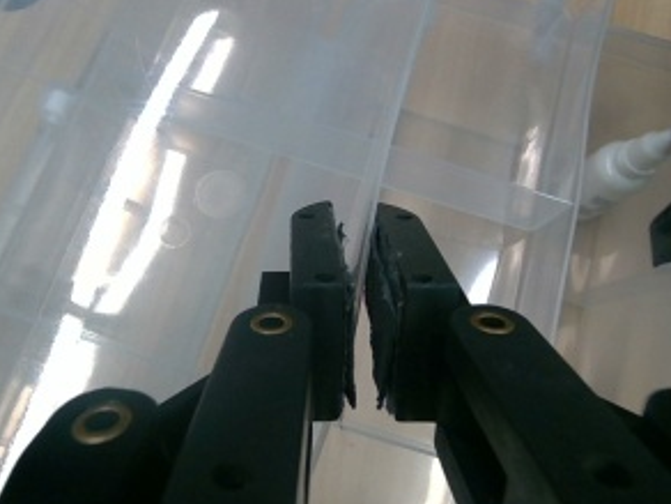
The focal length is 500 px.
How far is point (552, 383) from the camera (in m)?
0.061
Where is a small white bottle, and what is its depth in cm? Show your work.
Position in the image: (623, 164)
Endpoints: (607, 145), (638, 190)
Size in the image = √((638 - 607)² + (190 - 145)²) = 55 px
Physical size ≈ 2.9 cm
Distance = focal length · physical size / size in the image = 500 · 2.9 / 55 = 26.4 cm
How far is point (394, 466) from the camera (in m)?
0.273
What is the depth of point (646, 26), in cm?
35.1
